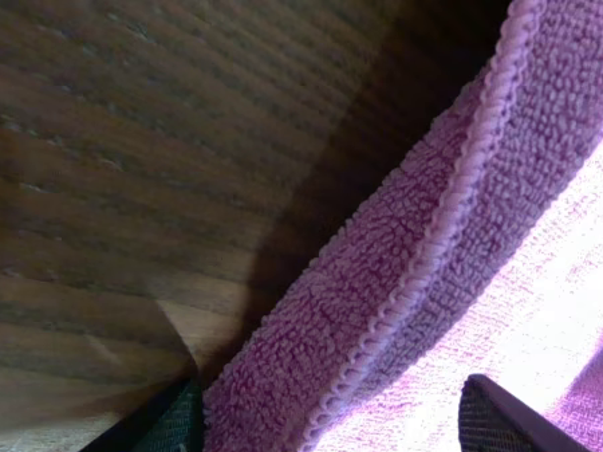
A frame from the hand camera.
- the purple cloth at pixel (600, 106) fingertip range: 0.076 meters.
